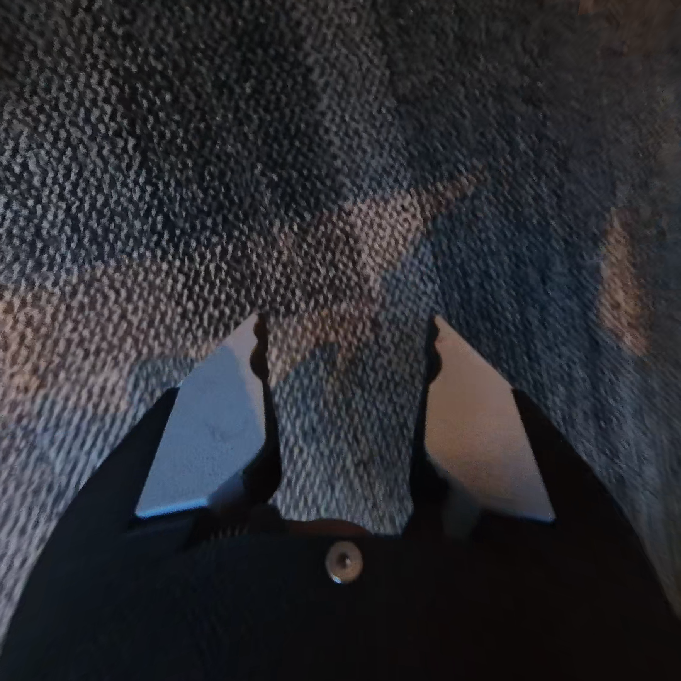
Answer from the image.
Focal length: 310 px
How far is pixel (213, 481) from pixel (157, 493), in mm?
11 mm
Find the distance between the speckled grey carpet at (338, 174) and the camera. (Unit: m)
0.240 m
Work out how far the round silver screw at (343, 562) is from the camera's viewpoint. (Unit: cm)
5.2 cm
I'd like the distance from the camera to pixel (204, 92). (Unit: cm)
21.8 cm
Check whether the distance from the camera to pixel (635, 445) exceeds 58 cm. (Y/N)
N
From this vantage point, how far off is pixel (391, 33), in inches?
9.4 in
